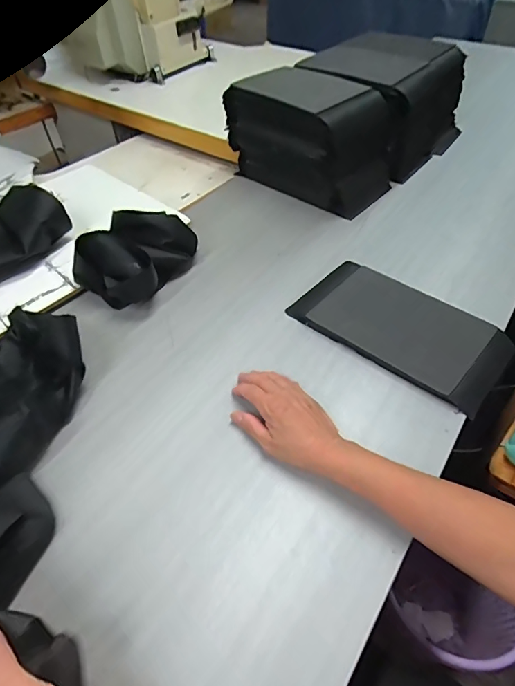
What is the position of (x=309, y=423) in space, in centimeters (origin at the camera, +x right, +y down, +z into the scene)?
(5.6, 8.7, 48.1)

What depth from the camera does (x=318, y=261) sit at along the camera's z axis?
0.73 m

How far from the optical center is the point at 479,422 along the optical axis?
1032mm

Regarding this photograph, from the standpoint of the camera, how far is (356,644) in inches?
15.28

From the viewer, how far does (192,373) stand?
1.995 feet

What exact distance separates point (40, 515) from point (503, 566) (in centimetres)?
43.2

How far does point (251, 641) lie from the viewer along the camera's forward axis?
395 millimetres

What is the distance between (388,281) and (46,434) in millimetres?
506

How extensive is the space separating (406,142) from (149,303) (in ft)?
1.91

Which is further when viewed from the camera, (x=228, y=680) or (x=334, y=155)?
(x=334, y=155)

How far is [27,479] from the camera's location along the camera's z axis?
47.2 centimetres

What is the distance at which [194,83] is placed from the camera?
1155 millimetres

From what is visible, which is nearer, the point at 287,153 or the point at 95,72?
the point at 287,153

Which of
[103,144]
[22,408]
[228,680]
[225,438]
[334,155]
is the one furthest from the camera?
[103,144]

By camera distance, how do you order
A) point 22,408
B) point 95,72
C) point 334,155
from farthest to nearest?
point 95,72
point 334,155
point 22,408

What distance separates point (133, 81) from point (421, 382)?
112.1cm

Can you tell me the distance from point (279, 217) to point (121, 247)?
0.33 metres

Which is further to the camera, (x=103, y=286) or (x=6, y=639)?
(x=103, y=286)

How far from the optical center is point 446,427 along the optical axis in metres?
0.52

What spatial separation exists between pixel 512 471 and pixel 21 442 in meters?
0.79

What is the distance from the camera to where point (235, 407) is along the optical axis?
55.9 cm

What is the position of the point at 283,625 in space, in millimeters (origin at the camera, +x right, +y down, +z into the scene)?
(23, 254, 400)

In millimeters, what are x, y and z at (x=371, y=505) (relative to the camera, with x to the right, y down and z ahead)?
(114, 163, 446)
